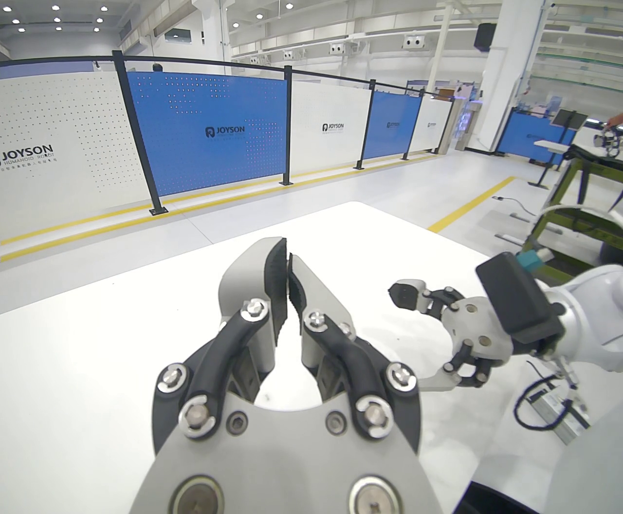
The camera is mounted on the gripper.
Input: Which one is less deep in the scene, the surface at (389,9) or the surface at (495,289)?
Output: surface at (495,289)
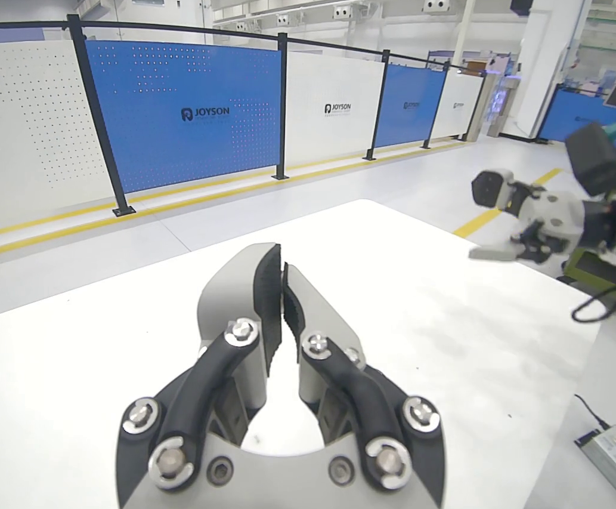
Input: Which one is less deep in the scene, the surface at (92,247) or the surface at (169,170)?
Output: surface at (92,247)
